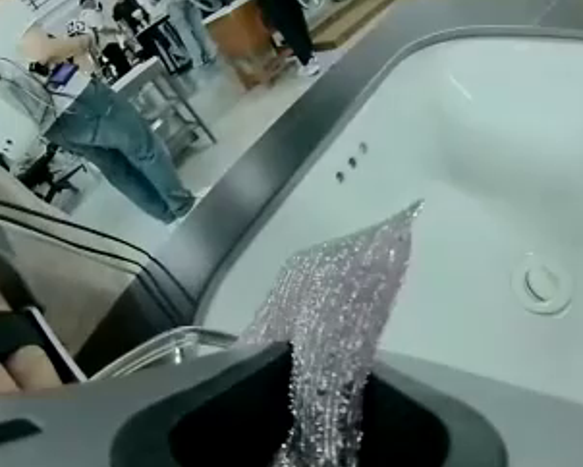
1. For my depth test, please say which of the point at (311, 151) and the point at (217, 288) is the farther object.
the point at (311, 151)
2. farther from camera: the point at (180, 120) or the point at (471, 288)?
the point at (180, 120)
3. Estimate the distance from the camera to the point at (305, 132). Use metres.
0.265 metres
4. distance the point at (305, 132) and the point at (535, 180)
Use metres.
0.249 metres
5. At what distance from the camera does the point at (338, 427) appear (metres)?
0.079 metres
